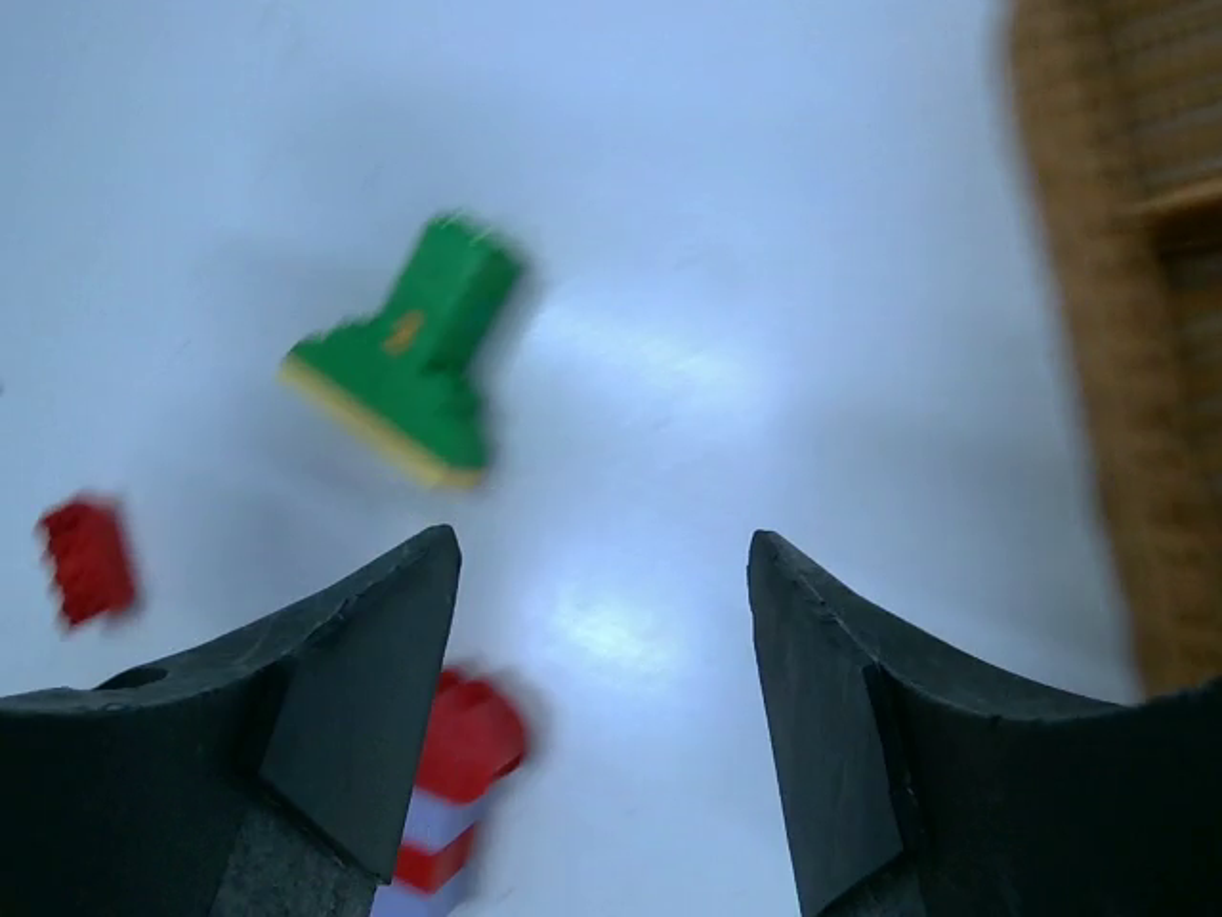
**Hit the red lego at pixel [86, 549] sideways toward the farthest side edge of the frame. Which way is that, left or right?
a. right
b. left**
a.

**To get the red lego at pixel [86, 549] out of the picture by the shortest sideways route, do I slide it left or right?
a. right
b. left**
b.

